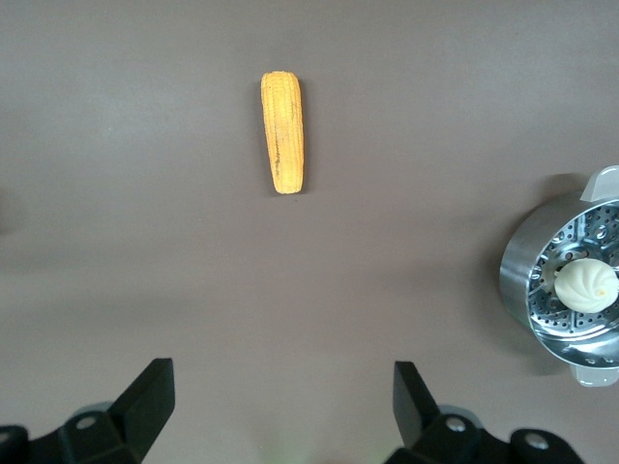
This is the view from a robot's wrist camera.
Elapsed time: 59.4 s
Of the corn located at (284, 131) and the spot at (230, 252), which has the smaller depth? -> corn located at (284, 131)
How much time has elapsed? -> The elapsed time is 59.4 seconds.
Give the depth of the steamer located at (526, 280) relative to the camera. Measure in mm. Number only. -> 480
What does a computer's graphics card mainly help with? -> Rendering images and video
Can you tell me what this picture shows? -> An ear of yellow corn and a metal pot with a perforated insert holding a white swirled bun-like item sit on a plain grey surface, with two black gripper fingers at the bottom edge.
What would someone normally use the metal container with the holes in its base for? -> Steaming food
